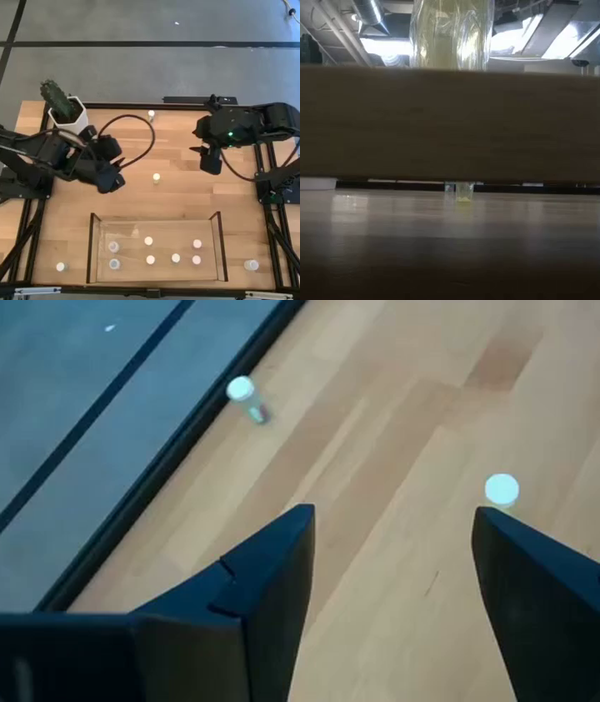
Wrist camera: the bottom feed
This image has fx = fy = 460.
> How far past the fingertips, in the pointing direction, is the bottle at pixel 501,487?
24.3 centimetres.
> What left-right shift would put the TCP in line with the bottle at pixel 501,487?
Should be 10.8 centimetres to the right.
